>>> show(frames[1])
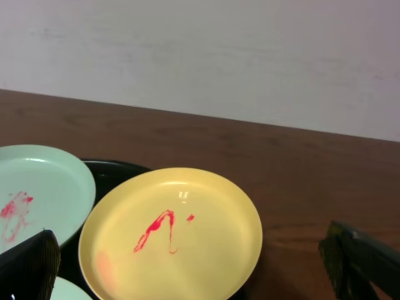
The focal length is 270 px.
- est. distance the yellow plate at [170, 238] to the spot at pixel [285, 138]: 36.9 centimetres
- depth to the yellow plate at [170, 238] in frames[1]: 29.0 centimetres
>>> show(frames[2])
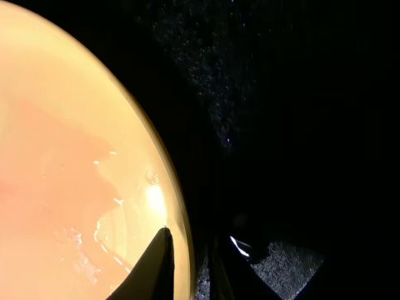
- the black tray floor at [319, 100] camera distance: 8.9 centimetres
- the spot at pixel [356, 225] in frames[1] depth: 36.8 centimetres
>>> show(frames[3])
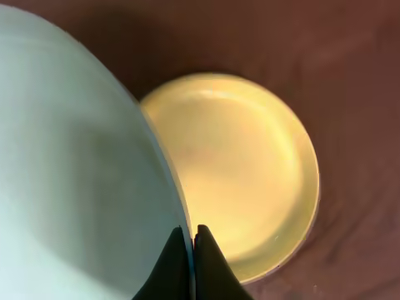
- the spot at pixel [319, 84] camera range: 30.0 centimetres
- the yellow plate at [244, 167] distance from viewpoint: 27.3 centimetres
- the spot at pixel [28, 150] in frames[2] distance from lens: 11.9 centimetres
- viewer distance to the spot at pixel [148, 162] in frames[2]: 10.5 centimetres
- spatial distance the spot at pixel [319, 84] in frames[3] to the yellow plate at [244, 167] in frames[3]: 12.6 centimetres
